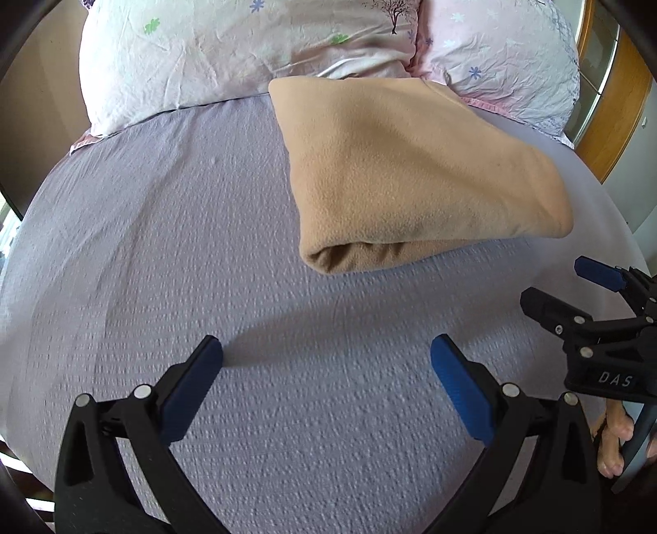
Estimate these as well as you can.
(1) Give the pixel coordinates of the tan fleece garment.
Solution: x=411, y=173
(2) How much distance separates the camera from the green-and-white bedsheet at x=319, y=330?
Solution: This photo doesn't show any green-and-white bedsheet.
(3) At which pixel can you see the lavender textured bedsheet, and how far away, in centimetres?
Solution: x=173, y=255, 14.0 cm
